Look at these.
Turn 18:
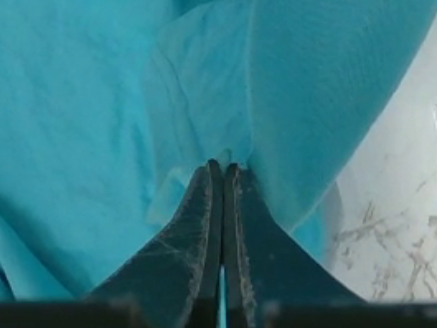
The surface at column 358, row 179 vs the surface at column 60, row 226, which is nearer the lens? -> surface at column 358, row 179
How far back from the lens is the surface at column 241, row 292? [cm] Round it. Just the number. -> 8
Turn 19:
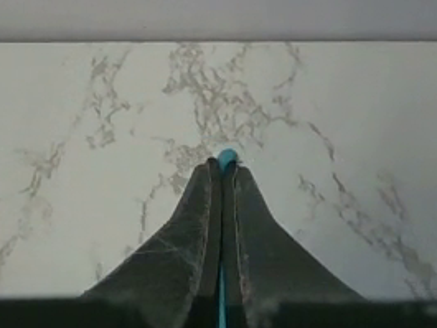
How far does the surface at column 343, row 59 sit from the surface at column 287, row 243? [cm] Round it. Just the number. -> 16
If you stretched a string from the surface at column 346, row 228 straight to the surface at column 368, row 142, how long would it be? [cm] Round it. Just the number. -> 3
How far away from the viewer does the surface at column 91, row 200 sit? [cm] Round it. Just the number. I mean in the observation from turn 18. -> 33
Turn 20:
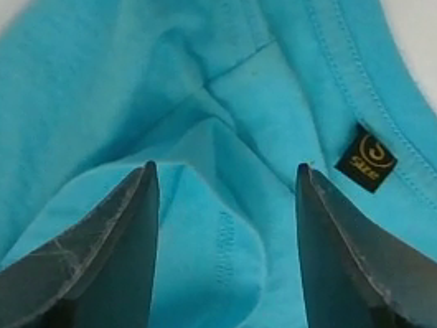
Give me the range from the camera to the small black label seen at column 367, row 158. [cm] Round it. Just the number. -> 21
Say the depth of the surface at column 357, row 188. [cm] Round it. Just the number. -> 22
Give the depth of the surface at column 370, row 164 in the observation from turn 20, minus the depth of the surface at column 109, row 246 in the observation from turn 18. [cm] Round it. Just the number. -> -12
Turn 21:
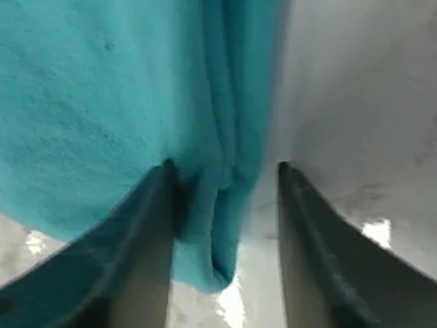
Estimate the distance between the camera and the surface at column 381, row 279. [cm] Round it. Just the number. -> 9
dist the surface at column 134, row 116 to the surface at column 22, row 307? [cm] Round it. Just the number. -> 8
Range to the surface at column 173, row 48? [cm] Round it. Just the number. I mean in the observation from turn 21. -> 13
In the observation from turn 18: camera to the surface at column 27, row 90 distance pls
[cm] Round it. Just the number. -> 33
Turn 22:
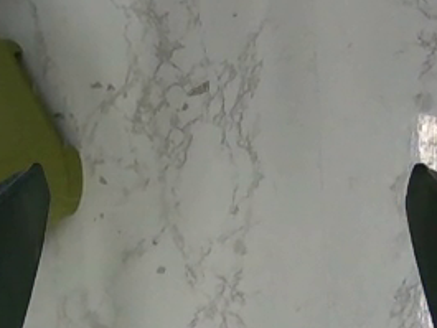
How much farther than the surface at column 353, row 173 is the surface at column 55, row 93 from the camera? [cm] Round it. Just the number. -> 19
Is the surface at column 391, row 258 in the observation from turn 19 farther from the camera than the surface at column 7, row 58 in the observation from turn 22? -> no
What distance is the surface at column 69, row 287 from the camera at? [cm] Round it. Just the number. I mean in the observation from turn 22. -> 67
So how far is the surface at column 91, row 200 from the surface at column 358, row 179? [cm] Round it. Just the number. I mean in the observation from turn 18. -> 13
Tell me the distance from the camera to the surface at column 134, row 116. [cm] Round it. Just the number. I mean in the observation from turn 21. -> 15
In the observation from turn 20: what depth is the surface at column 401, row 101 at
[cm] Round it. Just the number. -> 21
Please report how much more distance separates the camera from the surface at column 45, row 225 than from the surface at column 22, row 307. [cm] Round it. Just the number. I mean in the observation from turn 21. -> 11
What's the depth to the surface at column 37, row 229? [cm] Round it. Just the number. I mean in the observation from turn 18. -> 34
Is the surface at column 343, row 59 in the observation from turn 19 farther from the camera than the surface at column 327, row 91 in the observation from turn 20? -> yes
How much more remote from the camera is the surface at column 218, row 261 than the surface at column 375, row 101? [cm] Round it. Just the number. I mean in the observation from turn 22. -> 10
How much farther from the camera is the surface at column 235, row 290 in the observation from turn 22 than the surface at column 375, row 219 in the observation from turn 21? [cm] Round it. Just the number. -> 40
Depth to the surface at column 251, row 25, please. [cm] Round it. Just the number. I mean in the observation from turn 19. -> 25
